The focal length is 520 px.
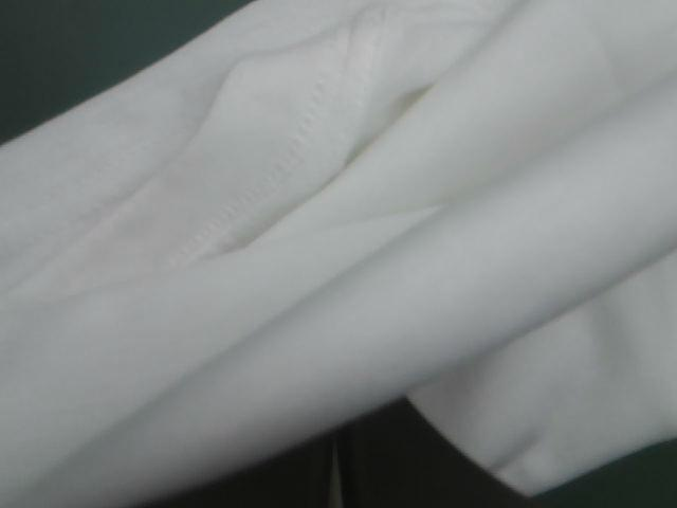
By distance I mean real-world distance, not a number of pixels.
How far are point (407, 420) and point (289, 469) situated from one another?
22 millimetres

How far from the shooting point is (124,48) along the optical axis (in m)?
0.110

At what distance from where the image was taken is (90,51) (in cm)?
10.9

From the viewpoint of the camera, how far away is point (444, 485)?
0.062 m

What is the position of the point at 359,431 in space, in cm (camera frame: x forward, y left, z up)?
(7.7, -0.4, -3.0)

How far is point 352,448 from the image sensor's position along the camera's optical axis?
0.239 ft

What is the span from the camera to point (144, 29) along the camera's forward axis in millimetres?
111

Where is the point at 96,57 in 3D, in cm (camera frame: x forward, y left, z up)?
(11.0, 4.9, 3.5)

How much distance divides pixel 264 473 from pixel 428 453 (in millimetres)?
22

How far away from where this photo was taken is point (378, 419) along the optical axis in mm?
80

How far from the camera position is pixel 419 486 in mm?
62

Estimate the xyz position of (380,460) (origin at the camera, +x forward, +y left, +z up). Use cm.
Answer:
(6.8, -0.6, -3.0)

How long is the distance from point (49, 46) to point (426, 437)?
0.101m

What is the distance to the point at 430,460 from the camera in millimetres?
68

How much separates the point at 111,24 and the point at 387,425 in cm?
9.4

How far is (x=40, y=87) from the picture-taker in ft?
0.354
